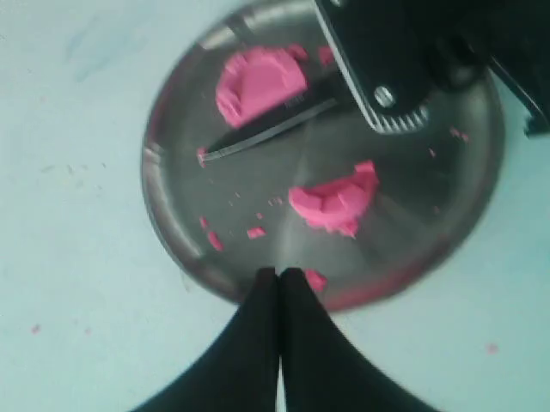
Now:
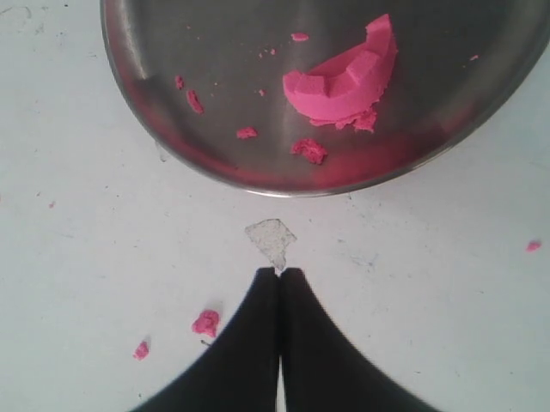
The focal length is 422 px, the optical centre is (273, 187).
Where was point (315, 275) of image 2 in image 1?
hidden
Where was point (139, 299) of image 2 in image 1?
out of view
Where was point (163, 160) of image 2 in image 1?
[188, 290]
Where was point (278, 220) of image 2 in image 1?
hidden
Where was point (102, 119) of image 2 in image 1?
[135, 258]
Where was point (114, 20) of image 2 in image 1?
[147, 180]
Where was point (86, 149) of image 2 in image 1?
[120, 284]
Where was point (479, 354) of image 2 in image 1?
out of view
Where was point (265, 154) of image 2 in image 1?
hidden
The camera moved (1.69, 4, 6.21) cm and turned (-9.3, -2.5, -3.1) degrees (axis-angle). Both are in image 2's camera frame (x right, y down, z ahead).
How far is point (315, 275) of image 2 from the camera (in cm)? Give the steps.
In image 1: hidden, so can't triangulate
Estimated depth ≈ 23.3 cm
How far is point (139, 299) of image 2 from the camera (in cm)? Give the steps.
In image 1: out of view, so can't triangulate
Estimated depth ≈ 26.3 cm
